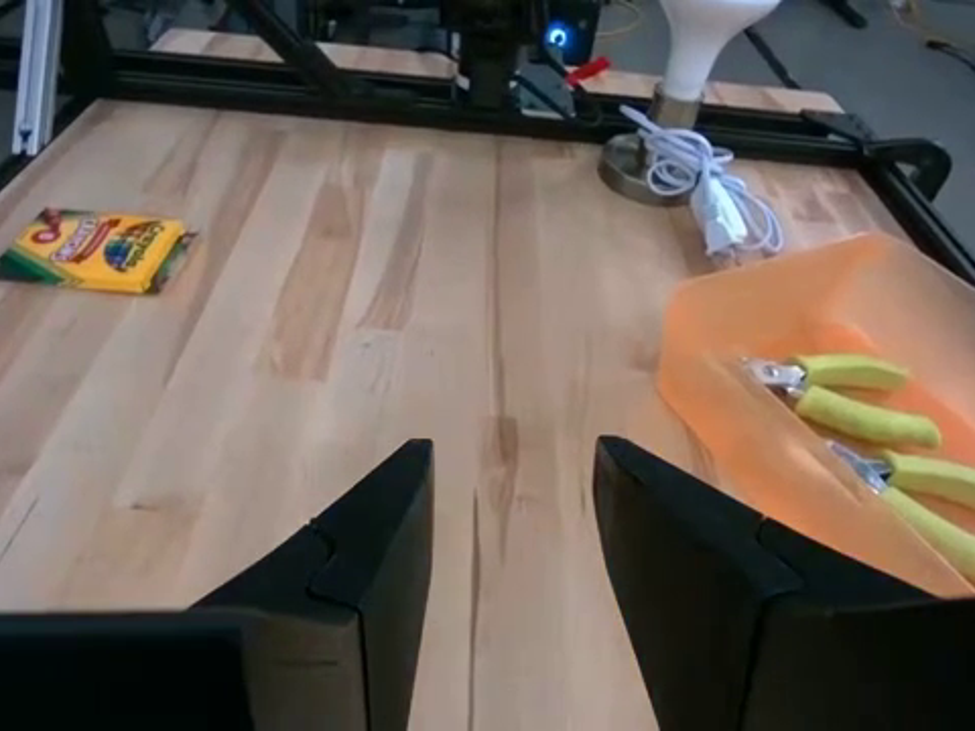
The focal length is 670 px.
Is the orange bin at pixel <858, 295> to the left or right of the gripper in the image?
Right

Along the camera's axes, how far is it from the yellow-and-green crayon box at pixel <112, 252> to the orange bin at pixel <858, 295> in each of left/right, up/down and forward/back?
49.1 cm to the right / 2.7 cm down / 0.4 cm forward

